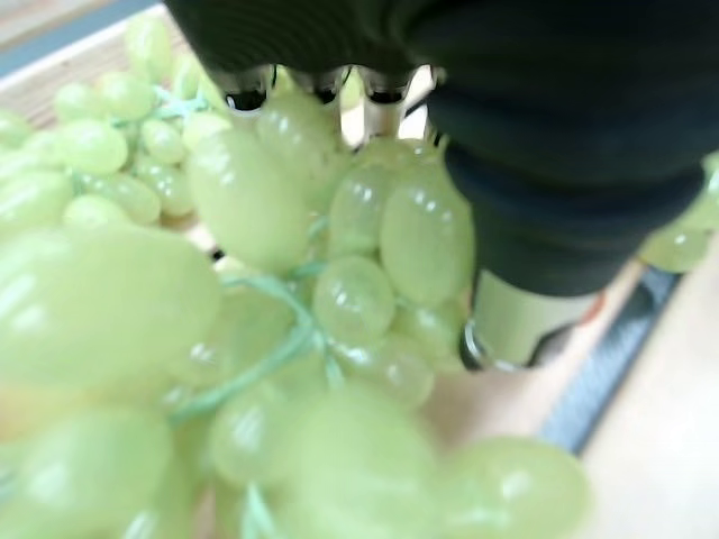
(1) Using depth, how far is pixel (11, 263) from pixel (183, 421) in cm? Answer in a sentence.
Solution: I'd say 5.3 cm.
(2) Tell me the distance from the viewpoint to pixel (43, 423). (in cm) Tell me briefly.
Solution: 8.5 cm, roughly.
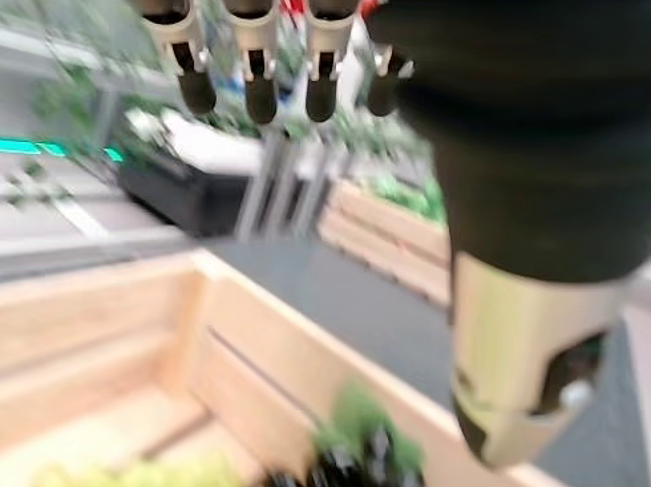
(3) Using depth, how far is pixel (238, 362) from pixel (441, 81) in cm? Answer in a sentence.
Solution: I'd say 31.3 cm.
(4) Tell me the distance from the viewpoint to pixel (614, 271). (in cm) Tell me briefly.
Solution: 9.0 cm, roughly.
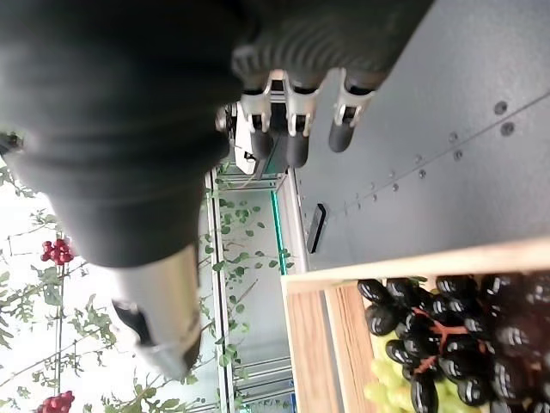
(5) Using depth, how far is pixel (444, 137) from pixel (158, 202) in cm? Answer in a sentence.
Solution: I'd say 29.3 cm.
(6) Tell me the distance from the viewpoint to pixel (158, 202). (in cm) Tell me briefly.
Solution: 6.0 cm, roughly.
